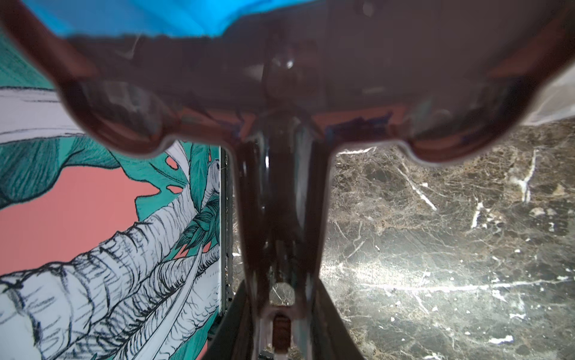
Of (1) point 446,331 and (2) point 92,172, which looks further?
(1) point 446,331

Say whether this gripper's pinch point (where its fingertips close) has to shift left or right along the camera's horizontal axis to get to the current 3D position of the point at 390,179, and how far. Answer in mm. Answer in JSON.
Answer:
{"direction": "right", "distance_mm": 185}

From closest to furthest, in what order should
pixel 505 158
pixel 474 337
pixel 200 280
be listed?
pixel 505 158 < pixel 474 337 < pixel 200 280

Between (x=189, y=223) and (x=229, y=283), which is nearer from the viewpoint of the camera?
(x=189, y=223)

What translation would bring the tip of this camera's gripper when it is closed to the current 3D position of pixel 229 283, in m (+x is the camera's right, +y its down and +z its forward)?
(-0.121, 0.186, 0.376)

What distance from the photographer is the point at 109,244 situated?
0.847ft

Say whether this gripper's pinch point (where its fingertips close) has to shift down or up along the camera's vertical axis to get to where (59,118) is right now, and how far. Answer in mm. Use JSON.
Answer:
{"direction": "up", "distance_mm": 104}

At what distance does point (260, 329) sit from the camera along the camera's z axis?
6.9 cm

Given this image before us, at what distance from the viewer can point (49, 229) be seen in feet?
0.666

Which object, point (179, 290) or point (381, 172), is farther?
point (179, 290)

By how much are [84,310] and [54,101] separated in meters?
0.220

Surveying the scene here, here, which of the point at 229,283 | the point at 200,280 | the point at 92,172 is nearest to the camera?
the point at 92,172

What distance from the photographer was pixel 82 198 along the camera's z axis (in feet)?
0.750

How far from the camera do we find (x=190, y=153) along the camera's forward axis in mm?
392

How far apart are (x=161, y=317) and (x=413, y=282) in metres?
0.433

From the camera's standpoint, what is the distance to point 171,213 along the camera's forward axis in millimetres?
352

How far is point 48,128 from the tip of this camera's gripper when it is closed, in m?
0.271

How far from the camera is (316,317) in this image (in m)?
0.063

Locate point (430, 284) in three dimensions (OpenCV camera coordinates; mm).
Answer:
(249, 173, 337)

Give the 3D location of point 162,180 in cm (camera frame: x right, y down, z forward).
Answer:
(-19.6, 0.9, 33.2)

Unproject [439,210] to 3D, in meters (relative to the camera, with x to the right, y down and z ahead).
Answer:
(0.255, 0.055, 0.325)

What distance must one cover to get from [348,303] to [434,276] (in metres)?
0.152

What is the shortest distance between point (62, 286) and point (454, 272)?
52.7 cm

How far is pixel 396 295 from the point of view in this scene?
0.354 meters

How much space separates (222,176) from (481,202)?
0.483m

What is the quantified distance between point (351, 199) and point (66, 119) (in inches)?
15.56

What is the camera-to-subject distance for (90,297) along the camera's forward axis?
0.240 metres
